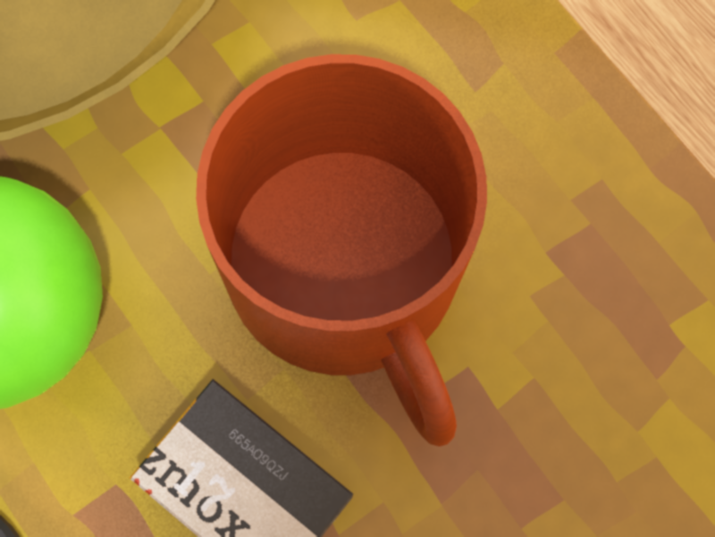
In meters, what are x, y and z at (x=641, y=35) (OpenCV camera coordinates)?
(0.304, -0.249, 1.156)

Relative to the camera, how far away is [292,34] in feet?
1.413

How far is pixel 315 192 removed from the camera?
410 millimetres

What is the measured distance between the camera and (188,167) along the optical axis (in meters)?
0.416

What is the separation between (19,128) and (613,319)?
0.225 m

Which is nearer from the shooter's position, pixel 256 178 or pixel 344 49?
pixel 256 178

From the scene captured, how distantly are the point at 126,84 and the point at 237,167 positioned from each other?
50mm

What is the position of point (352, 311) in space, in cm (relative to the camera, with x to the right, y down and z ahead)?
(-0.2, 1.6, 39.8)

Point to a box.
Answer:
[238,474]

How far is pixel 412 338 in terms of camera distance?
0.326 metres

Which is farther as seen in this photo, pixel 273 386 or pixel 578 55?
pixel 578 55

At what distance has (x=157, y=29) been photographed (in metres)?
0.426

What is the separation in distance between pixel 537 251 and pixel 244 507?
0.146 m

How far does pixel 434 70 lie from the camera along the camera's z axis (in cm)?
42.8

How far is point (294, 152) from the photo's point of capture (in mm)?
402

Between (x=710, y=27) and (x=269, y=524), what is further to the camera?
(x=710, y=27)

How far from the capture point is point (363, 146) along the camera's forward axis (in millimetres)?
405

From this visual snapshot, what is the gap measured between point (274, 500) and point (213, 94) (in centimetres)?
16.2
